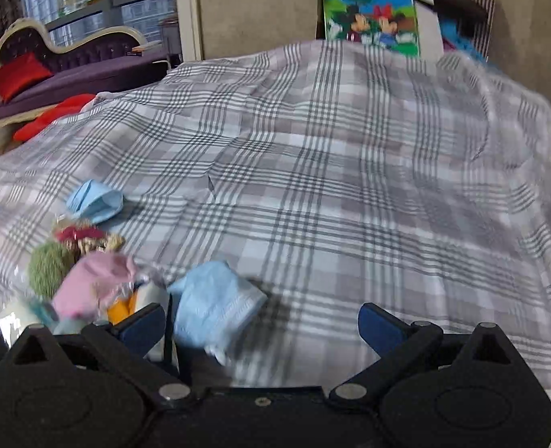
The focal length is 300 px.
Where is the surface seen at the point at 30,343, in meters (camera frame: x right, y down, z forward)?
(-0.071, 0.034, 0.061)

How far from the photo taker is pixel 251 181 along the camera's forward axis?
0.396m

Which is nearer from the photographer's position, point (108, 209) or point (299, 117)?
point (108, 209)

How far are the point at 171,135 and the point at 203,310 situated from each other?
0.395 metres

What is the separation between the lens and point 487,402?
0.043 metres

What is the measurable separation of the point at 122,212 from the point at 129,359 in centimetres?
34.2

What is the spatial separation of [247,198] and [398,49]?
59.6cm

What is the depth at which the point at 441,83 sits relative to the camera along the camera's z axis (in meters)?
0.505

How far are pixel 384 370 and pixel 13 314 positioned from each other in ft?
1.115

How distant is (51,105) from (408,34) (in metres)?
1.629

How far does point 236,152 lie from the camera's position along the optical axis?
0.453 m

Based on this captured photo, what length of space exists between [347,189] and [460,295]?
0.638 feet

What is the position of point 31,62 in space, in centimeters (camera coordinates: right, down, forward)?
(-162.8, -111.6, 130.6)

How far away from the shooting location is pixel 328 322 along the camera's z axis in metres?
0.246

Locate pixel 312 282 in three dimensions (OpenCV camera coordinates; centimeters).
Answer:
(3.4, 5.4, 27.5)

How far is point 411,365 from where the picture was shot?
0.216 ft

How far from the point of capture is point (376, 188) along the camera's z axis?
399mm

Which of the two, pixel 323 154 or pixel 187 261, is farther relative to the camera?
pixel 323 154

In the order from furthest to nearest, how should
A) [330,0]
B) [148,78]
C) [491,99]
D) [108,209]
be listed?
[148,78]
[330,0]
[491,99]
[108,209]

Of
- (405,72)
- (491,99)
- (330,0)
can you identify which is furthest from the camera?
(330,0)

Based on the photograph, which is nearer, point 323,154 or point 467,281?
point 467,281

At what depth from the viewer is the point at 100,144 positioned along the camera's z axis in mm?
431

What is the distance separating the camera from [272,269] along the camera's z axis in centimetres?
28.5
